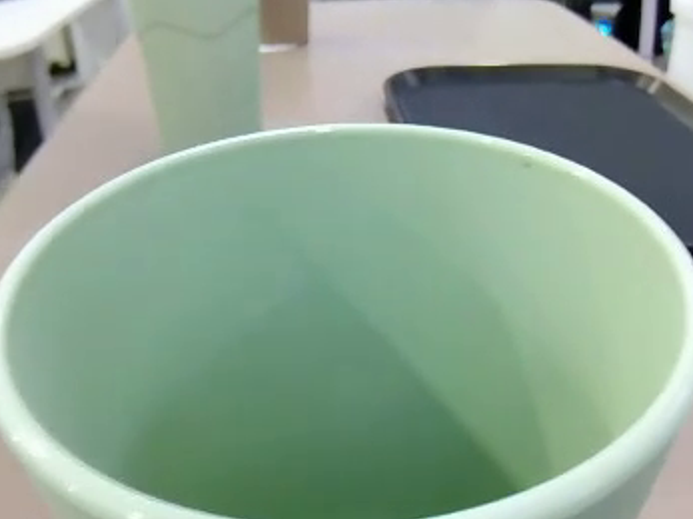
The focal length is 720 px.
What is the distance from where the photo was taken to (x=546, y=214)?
10.9 centimetres

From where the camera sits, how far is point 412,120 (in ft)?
1.856

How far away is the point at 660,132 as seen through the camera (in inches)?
21.48

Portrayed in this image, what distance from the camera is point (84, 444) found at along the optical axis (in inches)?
4.00

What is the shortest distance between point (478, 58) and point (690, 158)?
28.7 centimetres

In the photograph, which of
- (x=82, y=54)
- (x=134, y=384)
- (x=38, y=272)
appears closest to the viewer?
(x=38, y=272)

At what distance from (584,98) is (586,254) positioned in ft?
1.820

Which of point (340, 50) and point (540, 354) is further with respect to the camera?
point (340, 50)

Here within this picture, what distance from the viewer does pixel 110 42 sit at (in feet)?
11.909

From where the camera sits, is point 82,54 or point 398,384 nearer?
point 398,384

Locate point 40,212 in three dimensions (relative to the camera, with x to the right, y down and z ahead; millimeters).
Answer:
(-206, -34, 463)

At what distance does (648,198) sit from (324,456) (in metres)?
0.366

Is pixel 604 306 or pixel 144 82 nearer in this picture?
pixel 604 306

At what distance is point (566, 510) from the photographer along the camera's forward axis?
58 millimetres

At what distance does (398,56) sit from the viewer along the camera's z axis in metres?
0.745

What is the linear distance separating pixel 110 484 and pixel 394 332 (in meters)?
0.079

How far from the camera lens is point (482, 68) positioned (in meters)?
0.651

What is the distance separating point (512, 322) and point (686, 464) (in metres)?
0.183

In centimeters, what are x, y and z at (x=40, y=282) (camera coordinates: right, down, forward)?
(-4.2, 0.3, 9.5)

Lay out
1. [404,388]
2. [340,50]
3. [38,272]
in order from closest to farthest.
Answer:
1. [38,272]
2. [404,388]
3. [340,50]

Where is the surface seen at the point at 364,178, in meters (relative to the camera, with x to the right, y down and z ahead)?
(0.003, -0.014, 0.122)

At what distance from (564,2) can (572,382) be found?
2.331 meters

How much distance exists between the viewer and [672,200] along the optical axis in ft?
1.444
